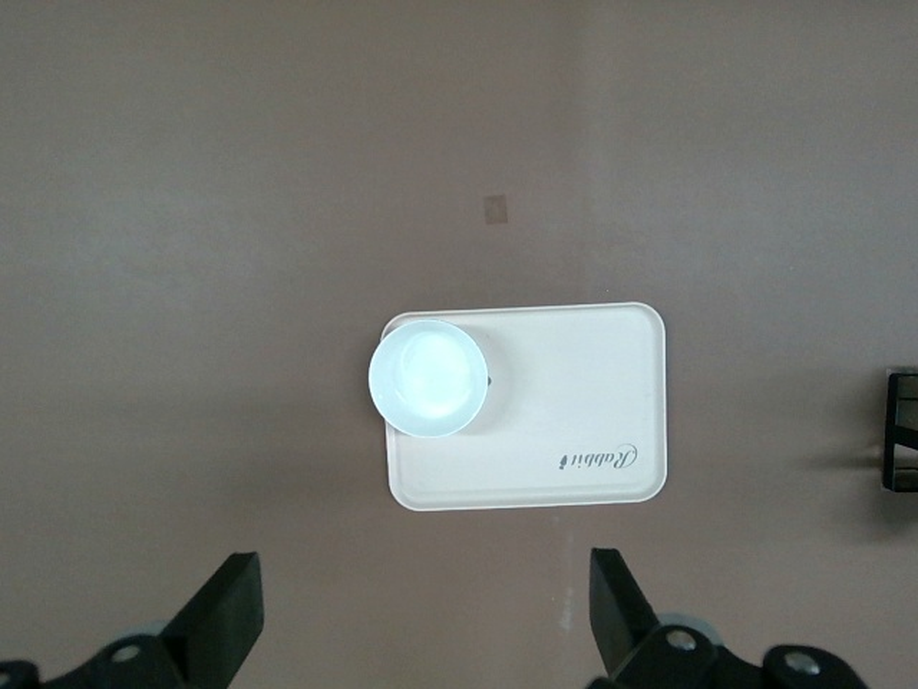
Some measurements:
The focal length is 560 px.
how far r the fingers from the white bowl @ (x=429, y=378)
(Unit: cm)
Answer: 42.9 cm
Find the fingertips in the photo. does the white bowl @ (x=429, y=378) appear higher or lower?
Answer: higher
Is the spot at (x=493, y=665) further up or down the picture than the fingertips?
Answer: down
